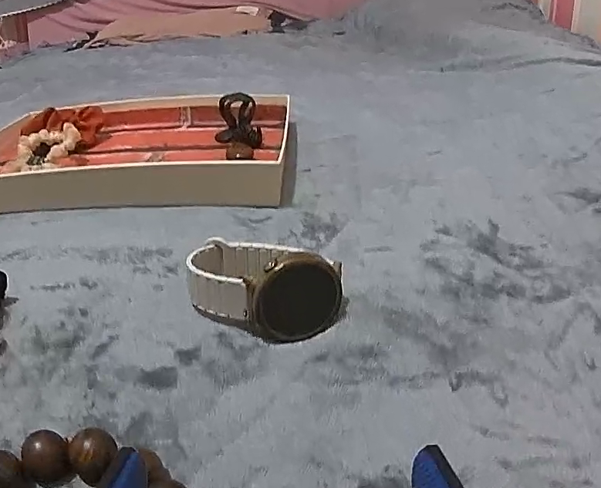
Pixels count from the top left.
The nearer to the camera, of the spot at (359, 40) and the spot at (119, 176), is the spot at (119, 176).
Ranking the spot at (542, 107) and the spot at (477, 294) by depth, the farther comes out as the spot at (542, 107).
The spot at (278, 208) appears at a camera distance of 34.0cm.
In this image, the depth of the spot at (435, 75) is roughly 80.2cm.
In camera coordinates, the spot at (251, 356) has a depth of 21.0cm.
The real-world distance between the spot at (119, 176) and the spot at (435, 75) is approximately 65.5cm.
